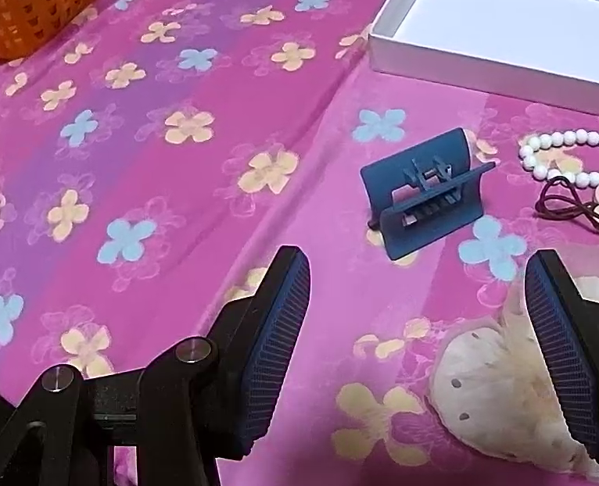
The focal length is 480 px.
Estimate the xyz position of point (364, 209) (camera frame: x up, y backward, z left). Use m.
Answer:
(0.020, -0.282, -0.038)

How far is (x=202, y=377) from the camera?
0.083m

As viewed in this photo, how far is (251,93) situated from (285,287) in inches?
11.17

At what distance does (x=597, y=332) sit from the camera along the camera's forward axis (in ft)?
0.259

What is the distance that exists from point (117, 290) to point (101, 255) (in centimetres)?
3.1

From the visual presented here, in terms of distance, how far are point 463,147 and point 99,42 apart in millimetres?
400

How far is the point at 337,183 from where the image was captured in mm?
296

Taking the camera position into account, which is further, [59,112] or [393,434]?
[59,112]

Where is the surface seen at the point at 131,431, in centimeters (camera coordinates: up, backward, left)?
(-3.5, -8.1, 3.2)

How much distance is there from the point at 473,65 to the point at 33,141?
1.210 feet

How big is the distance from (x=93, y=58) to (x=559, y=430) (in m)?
0.486

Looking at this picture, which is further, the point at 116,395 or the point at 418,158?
the point at 418,158

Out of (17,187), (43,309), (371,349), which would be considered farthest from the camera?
(17,187)

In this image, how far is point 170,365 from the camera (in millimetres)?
85

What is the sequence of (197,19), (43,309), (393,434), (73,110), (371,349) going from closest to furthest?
(393,434) < (371,349) < (43,309) < (73,110) < (197,19)

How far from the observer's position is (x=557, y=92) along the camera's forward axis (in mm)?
293

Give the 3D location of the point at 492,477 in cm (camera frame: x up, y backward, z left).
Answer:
(-10.9, -18.6, -7.7)

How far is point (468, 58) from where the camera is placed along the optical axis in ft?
1.001

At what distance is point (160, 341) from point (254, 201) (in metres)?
0.103

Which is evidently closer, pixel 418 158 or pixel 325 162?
pixel 418 158

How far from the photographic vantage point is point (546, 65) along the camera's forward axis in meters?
0.333

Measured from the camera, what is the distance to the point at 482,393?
0.613 ft

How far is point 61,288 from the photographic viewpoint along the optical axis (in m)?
0.282
